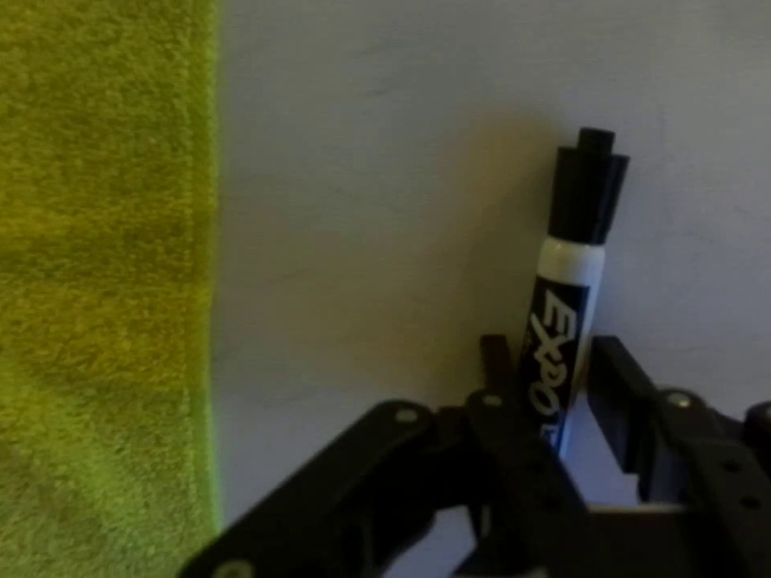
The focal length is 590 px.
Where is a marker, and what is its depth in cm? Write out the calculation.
Pixel: (591, 169)
Opposite edges: (536, 283), (596, 296)
Size in the image = sqrt((596 - 536)**2 + (296 - 283)**2) = 61 px
True size ~ 1.6 cm
Depth = focal length * true size / size in the image = 590 * 1.6 / 61 = 15.5 cm
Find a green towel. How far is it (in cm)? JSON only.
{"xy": [74, 157], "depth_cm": 16.0}
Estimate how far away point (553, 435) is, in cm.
16.8
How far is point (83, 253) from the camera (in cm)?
16.7
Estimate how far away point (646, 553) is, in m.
0.087
